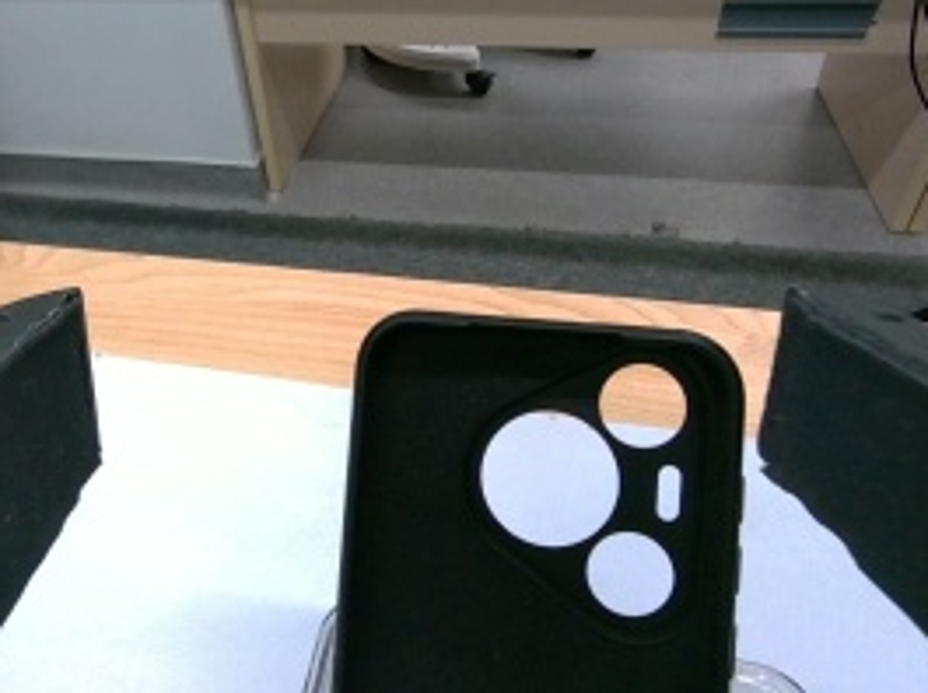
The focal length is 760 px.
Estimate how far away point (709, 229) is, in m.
1.418
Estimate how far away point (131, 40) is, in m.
1.406
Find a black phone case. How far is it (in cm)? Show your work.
Position in the image: (474, 614)
Endpoints: (348, 500), (737, 517)
Span in pixels = sqrt((737 - 348)^2 + (517 - 500)^2) = 389 px
Actual span: about 7.8 cm
Distance from the camera = focal length * actual span / span in pixels = 760 * 7.8 / 389 = 15.2 cm
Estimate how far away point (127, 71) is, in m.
1.454
